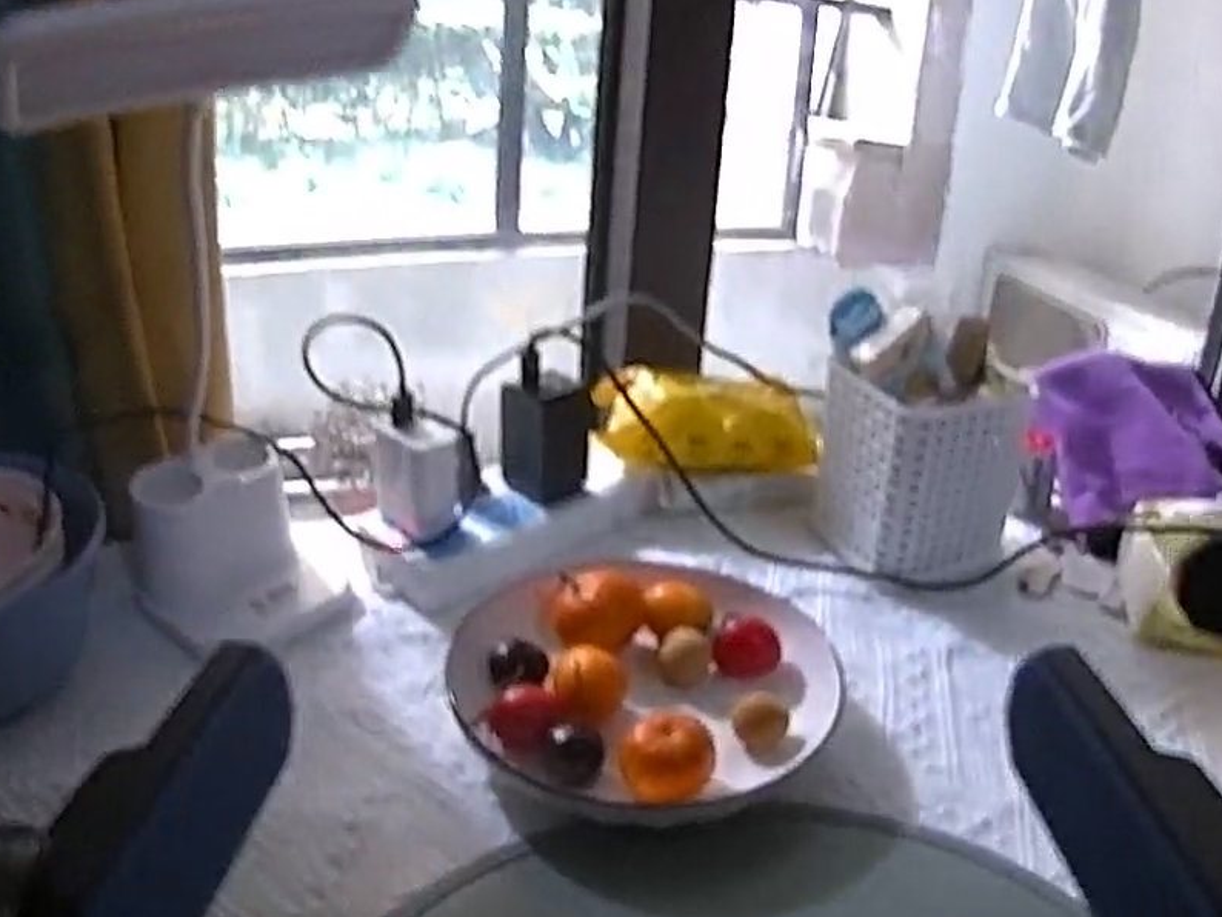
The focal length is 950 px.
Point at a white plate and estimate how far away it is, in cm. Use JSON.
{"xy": [805, 682], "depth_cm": 42.2}
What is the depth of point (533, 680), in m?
0.405
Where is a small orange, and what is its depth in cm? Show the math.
Pixel: (668, 751)
Opposite edges: (617, 756), (714, 756)
Span in pixels = 714 − 617 = 97 px
Actual span ≈ 3.8 cm
Depth = focal length × actual span / span in pixels = 950 × 3.8 / 97 = 37.2 cm
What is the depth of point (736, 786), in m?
0.364
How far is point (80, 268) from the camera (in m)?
0.412
